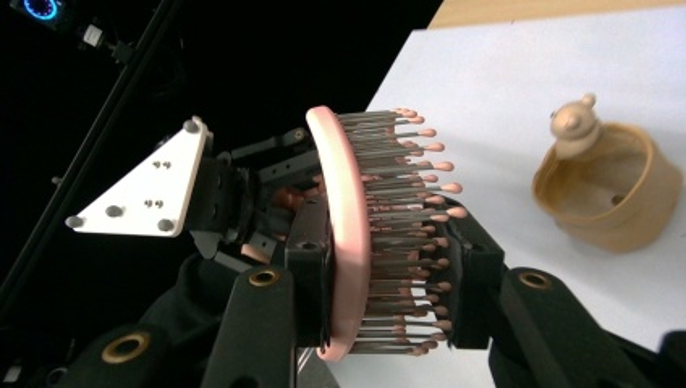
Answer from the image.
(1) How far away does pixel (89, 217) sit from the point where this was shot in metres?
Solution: 0.197m
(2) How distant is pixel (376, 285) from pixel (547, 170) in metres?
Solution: 0.232m
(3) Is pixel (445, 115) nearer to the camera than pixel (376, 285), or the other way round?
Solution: pixel (376, 285)
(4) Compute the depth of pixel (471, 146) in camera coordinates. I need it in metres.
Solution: 0.411m
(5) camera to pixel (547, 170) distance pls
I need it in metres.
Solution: 0.264m
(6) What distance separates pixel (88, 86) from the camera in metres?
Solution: 0.882m
